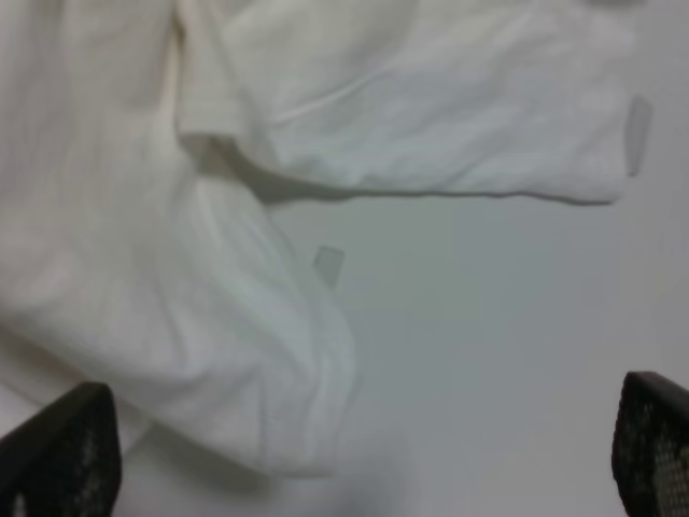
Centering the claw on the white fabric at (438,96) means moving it 1.1 inches right and 1.7 inches up.
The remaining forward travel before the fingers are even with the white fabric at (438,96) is 4.6 inches.
